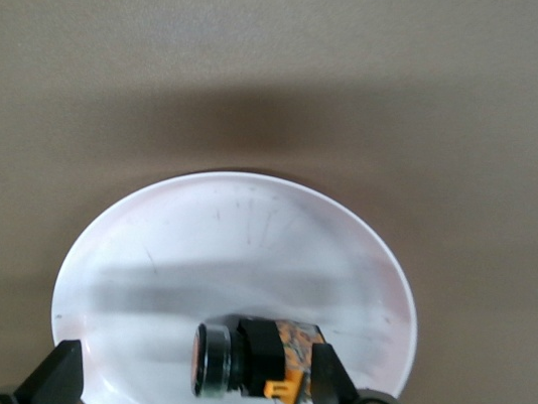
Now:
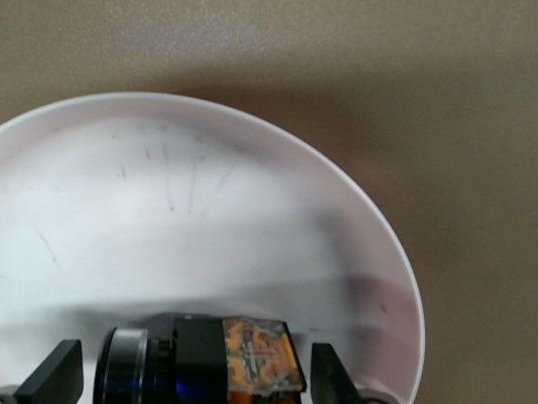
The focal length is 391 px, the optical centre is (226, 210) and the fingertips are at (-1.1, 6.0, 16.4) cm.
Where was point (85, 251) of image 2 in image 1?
[179, 266]
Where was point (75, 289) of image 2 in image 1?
[167, 293]
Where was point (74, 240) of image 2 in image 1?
[172, 258]
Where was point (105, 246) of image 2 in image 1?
[195, 264]
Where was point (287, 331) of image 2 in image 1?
[320, 332]
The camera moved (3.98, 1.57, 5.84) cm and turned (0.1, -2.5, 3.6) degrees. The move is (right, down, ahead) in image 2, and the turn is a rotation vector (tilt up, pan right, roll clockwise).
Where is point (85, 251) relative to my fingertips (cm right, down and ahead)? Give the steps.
Match in image 1: (179, 266)
Lens distortion: small
Corrected for the turn = (179, 266) rotated by (-0.1, 2.5, -3.6) degrees = (200, 269)
Disparity in x = 200 - 85 = 115 px
Pixels from centre = 200 - 226 = -26 px
Depth = (focal length * move right - pixels from centre * move ahead) / disparity = (391 * 3.98 - (-26) * 5.84) / 115 = (1556.18 - (-151.84)) / 115 = 1708.02 / 115 = 14.9 cm
Right of the camera = (x - centre x) * depth / focal length = (85 - 226) * 14.9 / 391 = -5.4 cm
Down from the camera = (y - centre y) * depth / focal length = (251 - 210) * 14.9 / 391 = 1.6 cm
From the fingertips = (right, down, depth) - fingertips = (-5.4, 1.6, 14.9) - (-1.1, 6.0, 16.4) = (-4.3, -4.4, -1.5) cm
Between the fingers? no
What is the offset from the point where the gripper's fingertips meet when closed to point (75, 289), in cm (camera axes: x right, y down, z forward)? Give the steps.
Match in image 1: (167, 293)
Lens distortion: small
Corrected for the turn = (167, 293) rotated by (-0.1, 2.5, -3.6) degrees = (190, 296)
Disparity in x = 190 - 75 = 115 px
Pixels from centre = 190 - 226 = -36 px
Depth = (focal length * move right - pixels from centre * move ahead) / disparity = (391 * 3.98 - (-36) * 5.84) / 115 = (1556.18 - (-210.24)) / 115 = 1766.42 / 115 = 15.4 cm
Right of the camera = (x - centre x) * depth / focal length = (75 - 226) * 15.4 / 391 = -5.9 cm
Down from the camera = (y - centre y) * depth / focal length = (289 - 210) * 15.4 / 391 = 3.1 cm
From the fingertips = (right, down, depth) - fingertips = (-5.9, 3.1, 15.4) - (-1.1, 6.0, 16.4) = (-4.8, -2.9, -1.0) cm
Between the fingers? no
